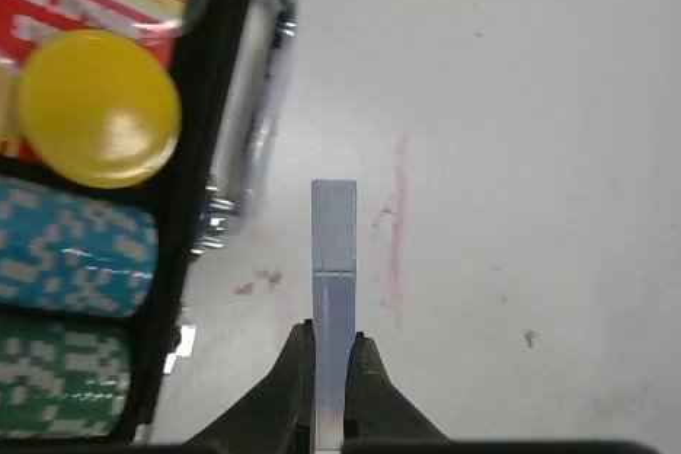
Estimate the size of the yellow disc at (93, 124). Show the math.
Real span ~ 4.9 cm
Opposite edges: (77, 181), (120, 37)
Span in the image = sqrt((120 - 77)**2 + (181 - 37)**2) = 150 px
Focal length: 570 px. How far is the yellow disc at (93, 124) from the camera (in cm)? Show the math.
Distance = focal length * real span / span in the image = 570 * 4.9 / 150 = 18.6 cm
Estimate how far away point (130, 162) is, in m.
0.191
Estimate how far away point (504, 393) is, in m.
0.417
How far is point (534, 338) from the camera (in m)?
0.430
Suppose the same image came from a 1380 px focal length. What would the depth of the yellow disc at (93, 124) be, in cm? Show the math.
Distance = focal length * real span / span in the image = 1380 * 4.9 / 150 = 45.1 cm
